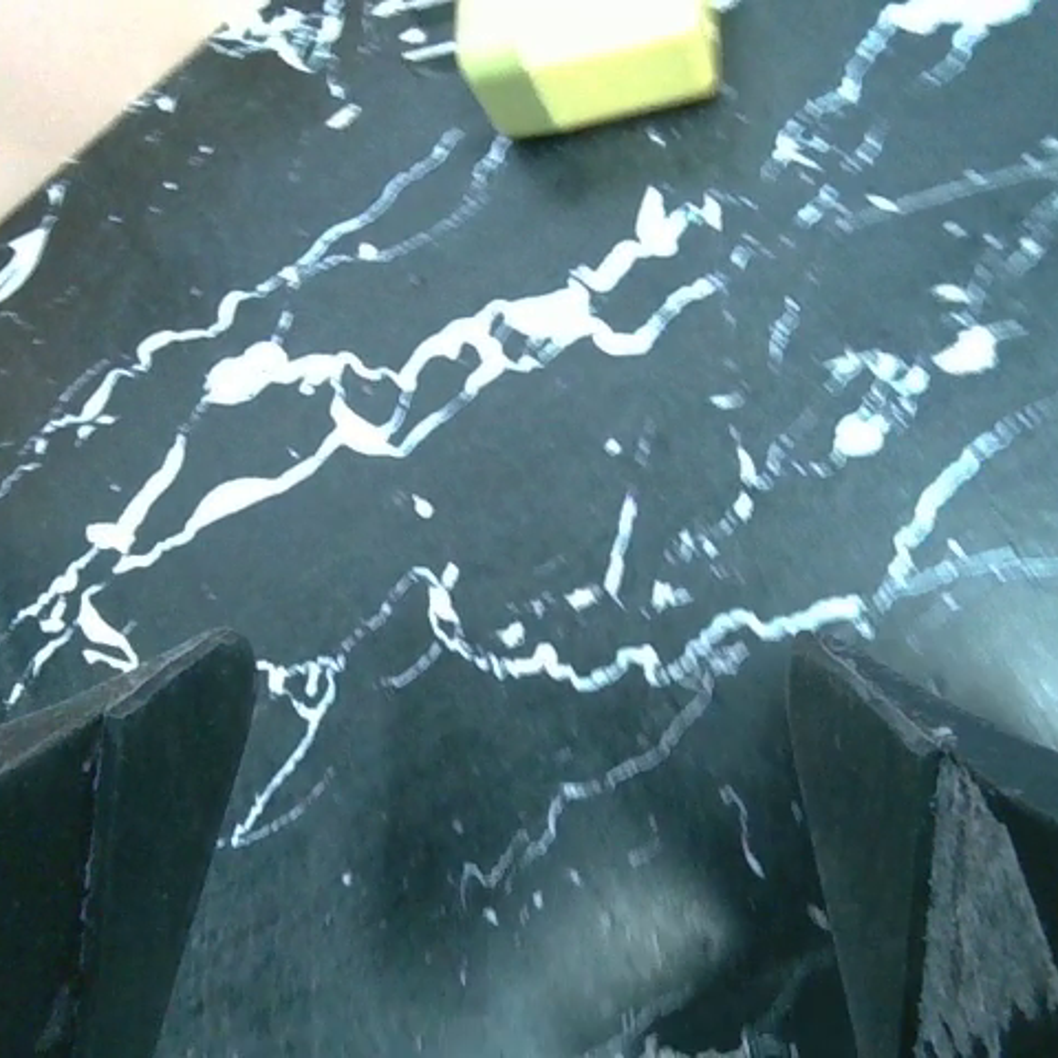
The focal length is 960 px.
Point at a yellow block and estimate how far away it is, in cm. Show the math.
Location: (587, 54)
Endpoints: (461, 70), (719, 70)
Span in pixels = 719 - 461 = 258 px
Actual span: about 4.8 cm
Depth = focal length * actual span / span in pixels = 960 * 4.8 / 258 = 17.9 cm
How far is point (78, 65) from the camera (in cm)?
23.0
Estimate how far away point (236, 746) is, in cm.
14.2
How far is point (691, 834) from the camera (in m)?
0.156
